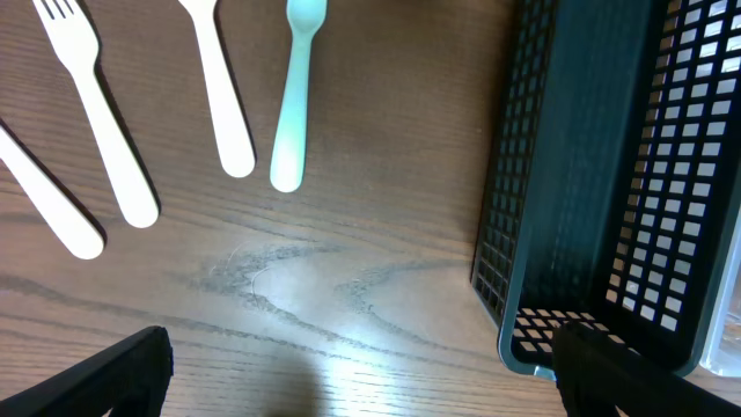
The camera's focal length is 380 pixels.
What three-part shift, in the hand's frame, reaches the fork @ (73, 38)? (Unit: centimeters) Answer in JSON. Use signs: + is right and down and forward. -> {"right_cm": -18.9, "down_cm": -6.5, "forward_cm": 18.6}
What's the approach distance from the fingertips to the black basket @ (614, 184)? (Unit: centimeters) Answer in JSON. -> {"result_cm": 19.7}
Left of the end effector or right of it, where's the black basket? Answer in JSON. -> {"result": "right"}
